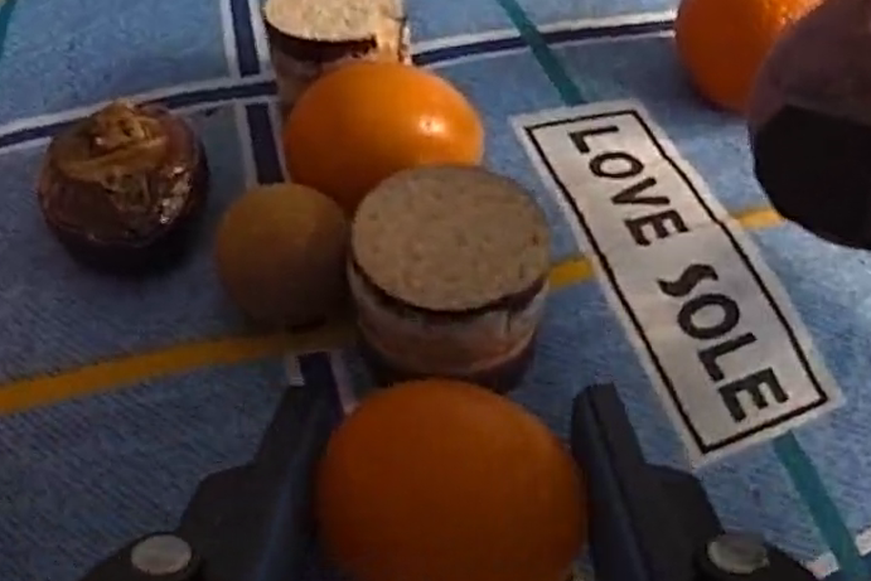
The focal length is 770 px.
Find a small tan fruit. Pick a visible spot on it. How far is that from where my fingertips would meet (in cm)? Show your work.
Where the fingertips would meet: at (446, 415), depth ≈ 13.1 cm
Small tan fruit: at (284, 236), depth ≈ 13.0 cm
Ahead = object depth - fingertip depth = 13.0 - 13.1 = -0.1 cm
Right of the fingertips ≈ -2.8 cm
Down from the fingertips ≈ -3.1 cm
Straight-line distance = √(ahead² + right² + down²) = √((-0.1)² + (-2.8)² + (-3.1)²) = 4.2 cm
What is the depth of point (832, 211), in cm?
10.3
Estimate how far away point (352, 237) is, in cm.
12.4
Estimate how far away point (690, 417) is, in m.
0.134
